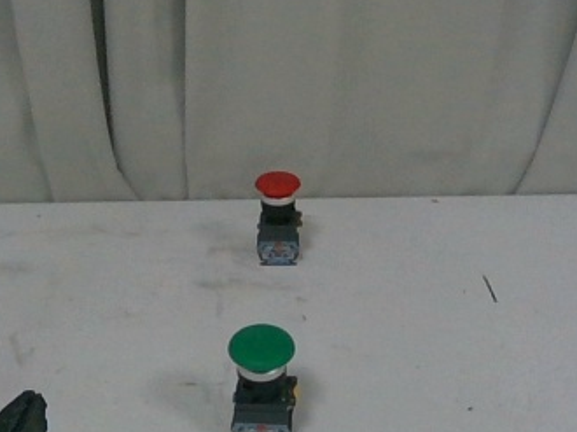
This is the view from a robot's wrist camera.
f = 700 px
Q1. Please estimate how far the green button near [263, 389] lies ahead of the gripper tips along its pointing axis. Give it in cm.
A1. About 23.7 cm, forward only.

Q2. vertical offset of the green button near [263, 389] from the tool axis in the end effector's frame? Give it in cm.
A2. Move 21.5 cm down.

